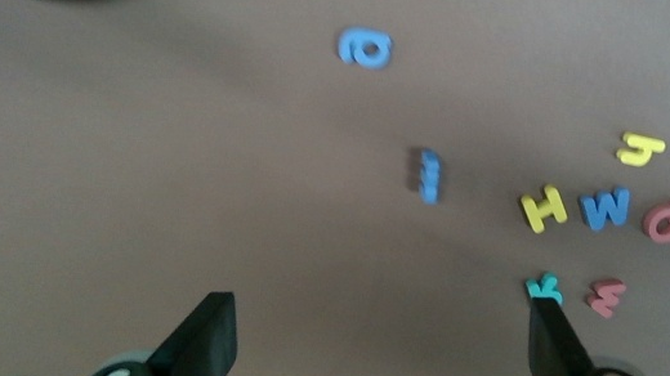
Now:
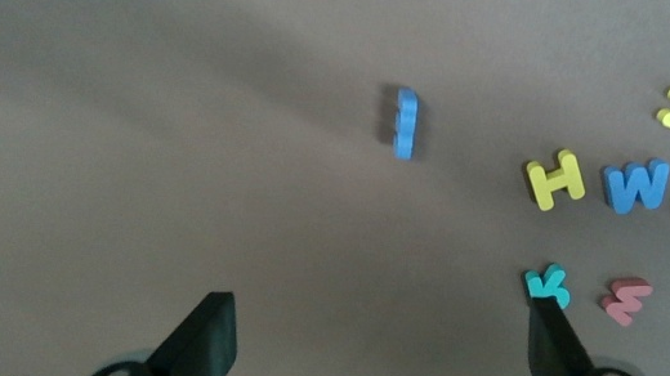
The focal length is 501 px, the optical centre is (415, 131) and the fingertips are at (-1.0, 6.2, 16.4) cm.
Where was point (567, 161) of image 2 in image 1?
[551, 194]
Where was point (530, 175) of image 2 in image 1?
[524, 206]
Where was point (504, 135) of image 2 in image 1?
[503, 179]
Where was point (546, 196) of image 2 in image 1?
[538, 221]
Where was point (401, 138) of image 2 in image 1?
[427, 188]
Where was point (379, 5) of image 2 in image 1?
[406, 93]
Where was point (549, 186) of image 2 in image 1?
[539, 213]
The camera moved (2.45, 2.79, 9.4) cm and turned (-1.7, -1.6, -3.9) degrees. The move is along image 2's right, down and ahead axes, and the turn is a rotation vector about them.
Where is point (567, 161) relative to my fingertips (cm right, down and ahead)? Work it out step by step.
Same point in image 1: (551, 194)
Lens distortion: small
Corrected for the turn = (551, 194) rotated by (1.7, 1.6, 3.9) degrees = (561, 189)
Shift in y = 189 − 161 = 28 px
Pixels from centre = 189 − 131 = 58 px
Depth = (focal length × move down − pixels from centre × move ahead) ÷ shift = (501 × 2.79 − 58 × 9.4) ÷ 28 = (1397.79 − 545.2) ÷ 28 = 852.59 ÷ 28 = 30.4 cm
Right of the camera = (x − centre x) × depth ÷ focal length = (567 − 415) × 30.4 ÷ 501 = 9.2 cm
Down from the camera = (y − centre y) × depth ÷ focal length = (161 − 131) × 30.4 ÷ 501 = 1.8 cm
From the fingertips = (right, down, depth) − fingertips = (9.2, 1.8, 30.4) − (-1.0, 6.2, 16.4) = (10.2, -4.4, 14.0) cm
Between the fingers? no
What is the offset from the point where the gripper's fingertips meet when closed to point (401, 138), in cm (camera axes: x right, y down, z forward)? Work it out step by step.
Same point in image 1: (427, 188)
Lens distortion: small
Corrected for the turn = (427, 188) rotated by (1.7, 1.6, 3.9) degrees = (438, 174)
Shift in x = 438 − 401 = 37 px
Pixels from centre = 438 − 415 = 23 px
Depth = (focal length × move right − pixels from centre × move ahead) ÷ shift = (501 × 2.45 − 23 × 9.4) ÷ 37 = (1227.45 − 216.2) ÷ 37 = 1011.25 ÷ 37 = 27.3 cm
Right of the camera = (x − centre x) × depth ÷ focal length = (401 − 415) × 27.3 ÷ 501 = -0.8 cm
Down from the camera = (y − centre y) × depth ÷ focal length = (138 − 131) × 27.3 ÷ 501 = 0.4 cm
From the fingertips = (right, down, depth) − fingertips = (-0.8, 0.4, 27.3) − (-1.0, 6.2, 16.4) = (0.2, -5.8, 10.9) cm
Between the fingers? no
